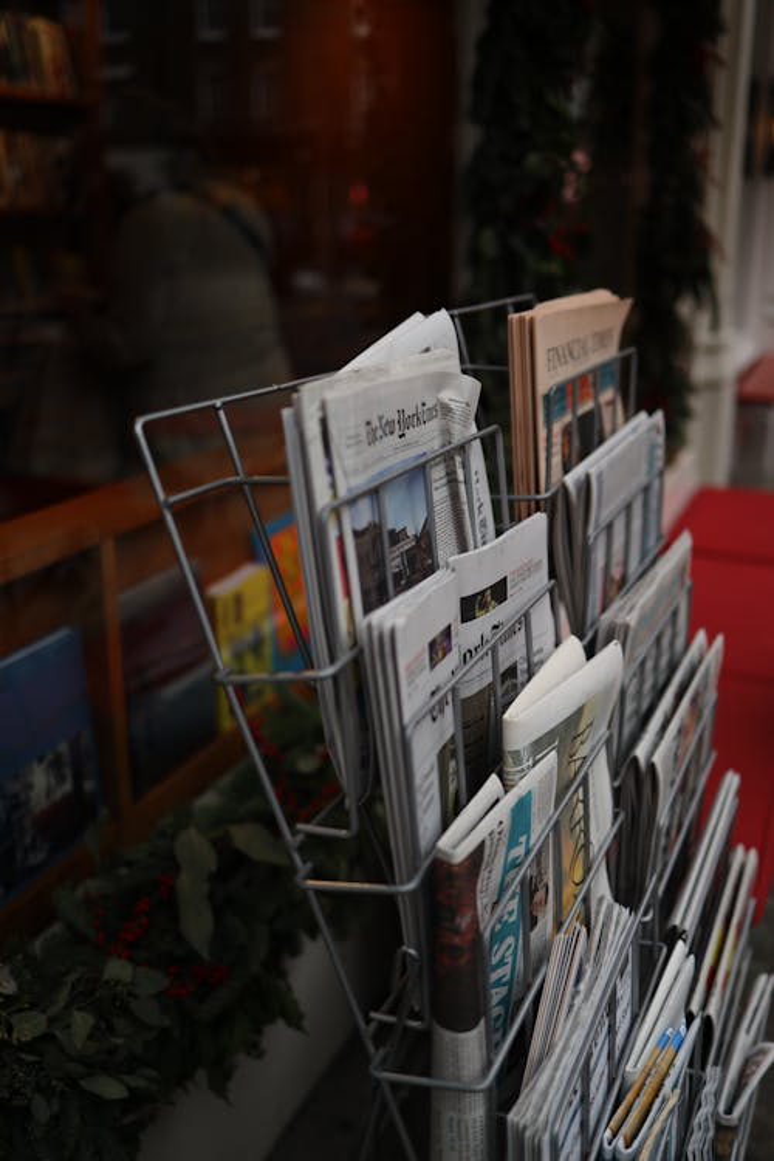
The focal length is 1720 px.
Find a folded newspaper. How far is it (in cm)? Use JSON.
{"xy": [380, 499], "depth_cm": 118.3}
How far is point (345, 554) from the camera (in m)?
1.152
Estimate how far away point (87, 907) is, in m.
1.714
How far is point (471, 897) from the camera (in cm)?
118.4
